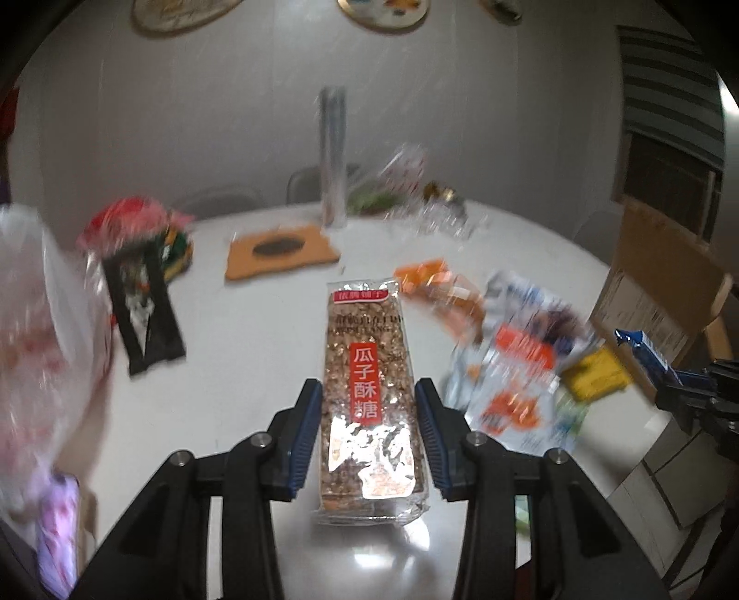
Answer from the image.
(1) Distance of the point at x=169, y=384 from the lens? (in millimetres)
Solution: The camera is 232 mm from the point at x=169, y=384.
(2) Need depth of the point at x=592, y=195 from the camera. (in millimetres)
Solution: Somewhere near 1398 mm.
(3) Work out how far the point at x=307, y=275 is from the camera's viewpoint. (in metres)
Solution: Depth: 0.409 m.
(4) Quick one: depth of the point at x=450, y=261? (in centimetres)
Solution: The camera is 45.6 cm from the point at x=450, y=261.
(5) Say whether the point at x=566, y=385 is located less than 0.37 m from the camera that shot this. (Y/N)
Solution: Y
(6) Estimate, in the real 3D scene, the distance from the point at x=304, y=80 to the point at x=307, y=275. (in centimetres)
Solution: ~94.9 cm
